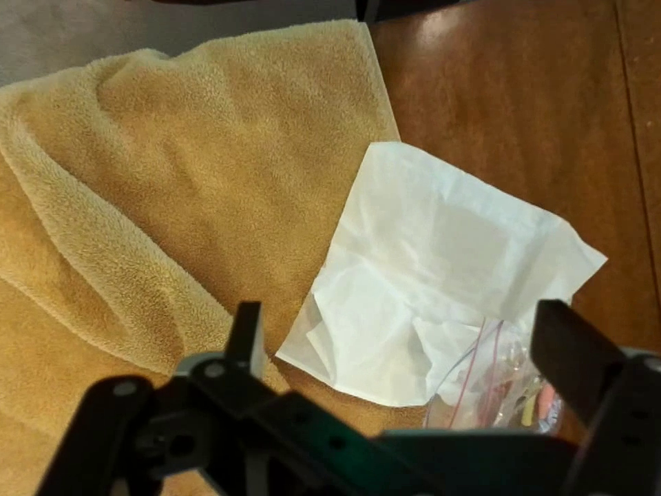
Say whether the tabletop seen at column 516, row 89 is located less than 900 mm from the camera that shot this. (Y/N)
Y
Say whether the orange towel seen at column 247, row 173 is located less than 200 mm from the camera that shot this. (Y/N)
N
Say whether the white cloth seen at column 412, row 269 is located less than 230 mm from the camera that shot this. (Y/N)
N
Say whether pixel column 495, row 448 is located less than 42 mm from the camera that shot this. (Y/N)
N
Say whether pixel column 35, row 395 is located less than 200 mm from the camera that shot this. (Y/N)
N
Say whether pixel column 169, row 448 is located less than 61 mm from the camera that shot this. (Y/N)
N
